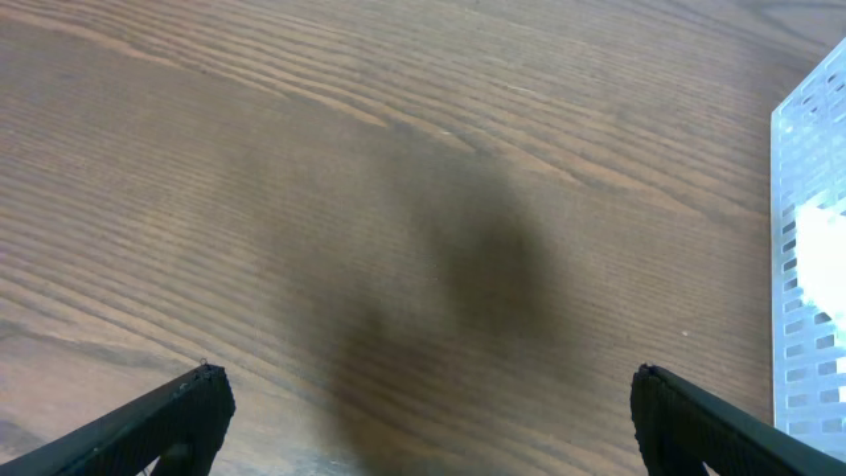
vertical distance from gripper axis to the white perforated container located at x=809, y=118 (tool frame)? In the gripper frame, the vertical correction needed to align with the white perforated container is 2.0 centimetres up.
To center the gripper on the white perforated container, go left or right? In the photo, the white perforated container is found to the right of the gripper.
Along the gripper's pointing direction, would the white perforated container lie beyond a 41 centimetres advance? no
